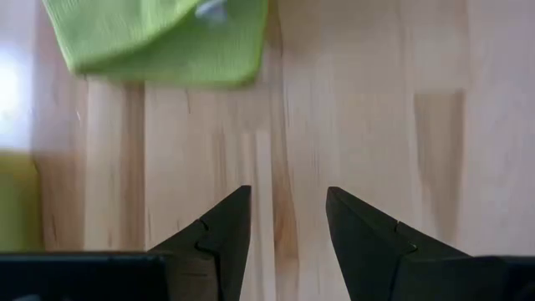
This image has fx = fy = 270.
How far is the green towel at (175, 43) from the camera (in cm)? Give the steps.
Real span ~ 12.8 cm
Opposite edges: (58, 43), (262, 43)
Apparent span = 262 - 58 = 204 px
Depth = focal length * real span / apparent span = 270 * 12.8 / 204 = 16.9 cm
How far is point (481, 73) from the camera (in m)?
0.172
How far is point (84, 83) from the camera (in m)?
0.188
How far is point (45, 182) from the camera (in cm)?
18.6
